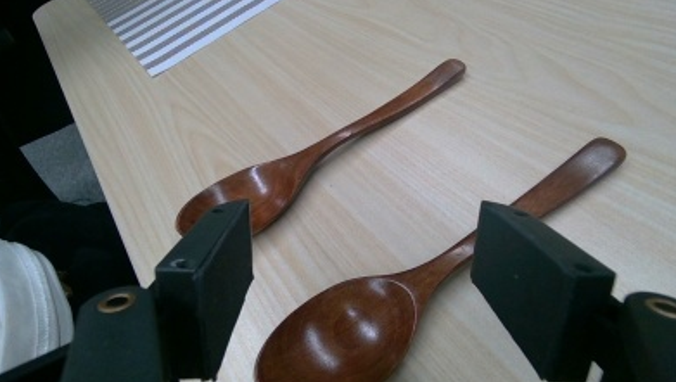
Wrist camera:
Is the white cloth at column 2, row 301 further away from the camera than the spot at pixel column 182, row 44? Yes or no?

no

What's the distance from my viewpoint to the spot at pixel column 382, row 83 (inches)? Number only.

9.5

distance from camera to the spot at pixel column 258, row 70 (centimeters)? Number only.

28.0

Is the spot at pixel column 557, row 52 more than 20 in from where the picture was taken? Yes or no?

no

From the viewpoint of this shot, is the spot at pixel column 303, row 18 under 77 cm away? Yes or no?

yes

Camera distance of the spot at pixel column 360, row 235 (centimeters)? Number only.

18.0

